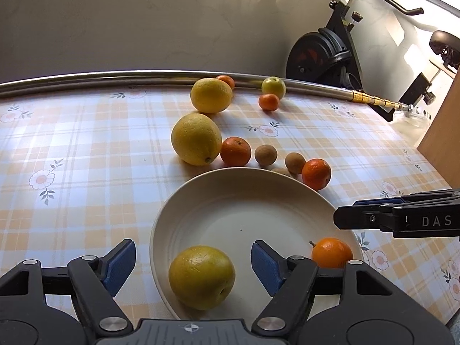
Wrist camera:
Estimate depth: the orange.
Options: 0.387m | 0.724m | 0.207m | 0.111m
0.207m
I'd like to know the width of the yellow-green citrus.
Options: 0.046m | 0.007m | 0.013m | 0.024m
0.046m
